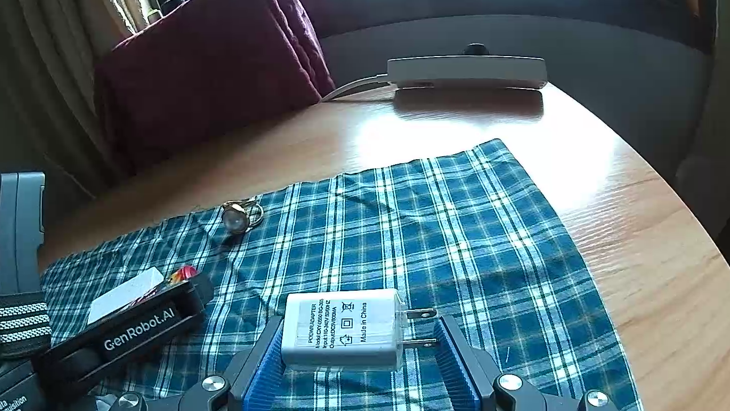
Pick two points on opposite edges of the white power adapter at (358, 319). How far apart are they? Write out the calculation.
True span ≈ 2.9 cm
Edges: (358, 290), (358, 370)
Apparent span = 370 − 290 = 80 px
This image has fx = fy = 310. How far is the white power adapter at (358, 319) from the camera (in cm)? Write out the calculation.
Distance = focal length × true span ÷ apparent span = 310 × 2.9 ÷ 80 = 11.2 cm
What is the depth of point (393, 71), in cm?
32.7
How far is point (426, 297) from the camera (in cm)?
15.8
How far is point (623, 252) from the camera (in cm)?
14.5
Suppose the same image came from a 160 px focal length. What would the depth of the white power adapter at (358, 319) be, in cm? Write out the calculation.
Distance = focal length × true span ÷ apparent span = 160 × 2.9 ÷ 80 = 5.8 cm
